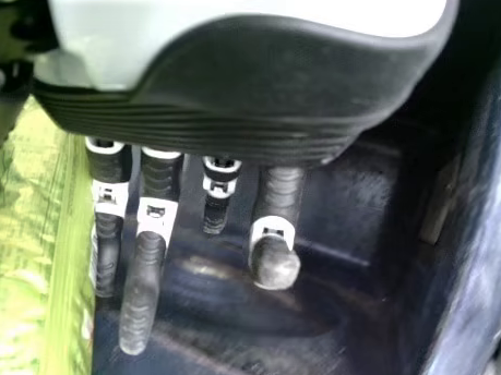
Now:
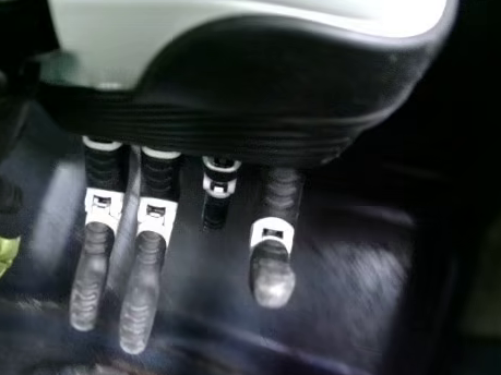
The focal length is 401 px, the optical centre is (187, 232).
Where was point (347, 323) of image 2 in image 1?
[352, 223]
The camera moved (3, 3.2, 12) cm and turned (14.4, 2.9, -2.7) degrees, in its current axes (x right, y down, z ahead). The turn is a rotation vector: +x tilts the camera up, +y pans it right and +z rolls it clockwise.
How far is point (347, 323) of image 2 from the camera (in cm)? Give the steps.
In image 1: (352, 223)
Lens distortion: too large to triangulate
Estimated depth ≈ 36.1 cm
